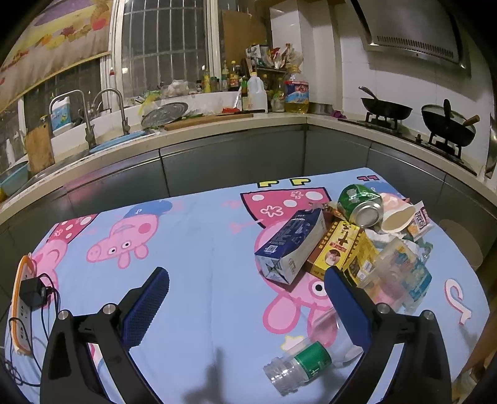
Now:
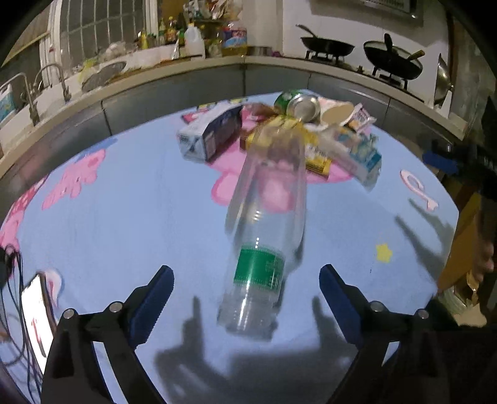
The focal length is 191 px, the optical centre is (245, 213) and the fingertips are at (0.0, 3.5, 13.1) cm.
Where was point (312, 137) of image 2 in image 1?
[371, 251]
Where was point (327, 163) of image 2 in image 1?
[379, 287]
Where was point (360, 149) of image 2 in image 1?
[413, 273]
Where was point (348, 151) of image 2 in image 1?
[403, 279]
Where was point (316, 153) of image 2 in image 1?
[371, 271]
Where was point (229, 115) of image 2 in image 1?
[301, 225]
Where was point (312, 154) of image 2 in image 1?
[367, 273]
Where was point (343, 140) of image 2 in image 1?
[400, 262]
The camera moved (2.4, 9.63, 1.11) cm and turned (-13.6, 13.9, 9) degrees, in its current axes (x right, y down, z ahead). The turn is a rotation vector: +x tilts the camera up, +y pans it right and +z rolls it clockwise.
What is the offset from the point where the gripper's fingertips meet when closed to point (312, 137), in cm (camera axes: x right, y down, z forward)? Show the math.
In image 1: (371, 251)
Lens distortion: too large to triangulate
Estimated depth ≈ 28.9 cm
Right of the camera ≈ 11.3 cm
Down from the camera ≈ -12.8 cm
From the fingertips = (right, down, depth) - fingertips = (11.3, -12.8, 28.9) - (0.0, 3.5, 13.1) = (11.3, -16.3, 15.8) cm
If I closed now, would that point be between the fingertips? no
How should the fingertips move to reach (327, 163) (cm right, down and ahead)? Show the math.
In image 1: (379, 287)
Lens distortion: too large to triangulate
Estimated depth ≈ 25.4 cm
Right of the camera ≈ 11.9 cm
Down from the camera ≈ -7.3 cm
From the fingertips = (right, down, depth) - fingertips = (11.9, -7.3, 25.4) - (0.0, 3.5, 13.1) = (11.9, -10.8, 12.3) cm
If I closed now, would that point be between the fingertips? no
